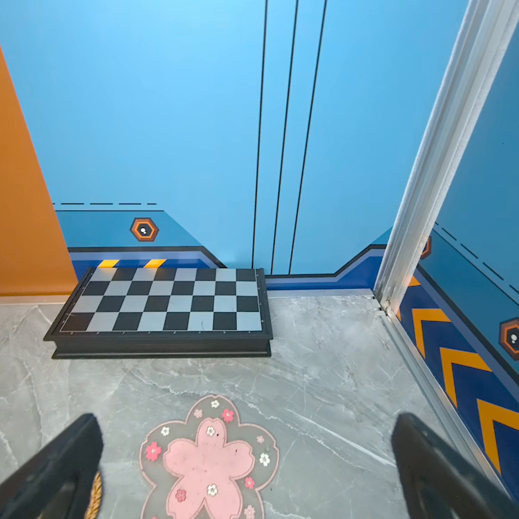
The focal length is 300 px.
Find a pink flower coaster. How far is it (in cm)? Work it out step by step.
Position in the image: (210, 458)
Endpoints: (140, 463), (278, 463)
Size in pixels = 278 − 140 = 138 px
Actual size ≈ 15.1 cm
Distance = focal length × actual size ÷ size in pixels = 300 × 15.1 ÷ 138 = 32.8 cm
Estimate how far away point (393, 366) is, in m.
0.437
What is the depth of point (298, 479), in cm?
32.1
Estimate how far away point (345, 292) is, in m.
0.568
